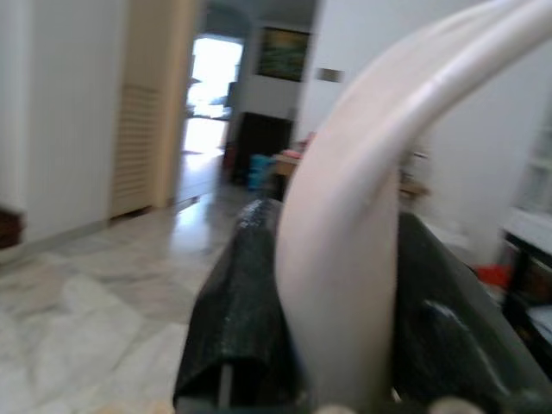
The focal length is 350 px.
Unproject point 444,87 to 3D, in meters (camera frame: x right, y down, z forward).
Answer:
(0.041, -0.028, 0.085)

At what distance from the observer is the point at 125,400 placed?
949 mm

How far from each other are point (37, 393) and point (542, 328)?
4.488 feet

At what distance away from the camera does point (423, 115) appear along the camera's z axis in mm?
88

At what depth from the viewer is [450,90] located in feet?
0.280

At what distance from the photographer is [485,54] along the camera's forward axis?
0.268ft

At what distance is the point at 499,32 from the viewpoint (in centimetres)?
7.9

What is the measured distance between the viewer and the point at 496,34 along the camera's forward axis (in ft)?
0.261

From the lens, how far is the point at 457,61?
8.3 centimetres

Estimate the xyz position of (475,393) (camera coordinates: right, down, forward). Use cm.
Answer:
(4.5, 4.3, 7.8)

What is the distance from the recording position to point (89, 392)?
0.952 metres

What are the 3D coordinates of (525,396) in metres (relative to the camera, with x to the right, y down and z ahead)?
(0.076, 0.059, 0.106)

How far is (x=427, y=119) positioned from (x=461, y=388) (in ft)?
0.214

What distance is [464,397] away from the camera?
0.262 ft
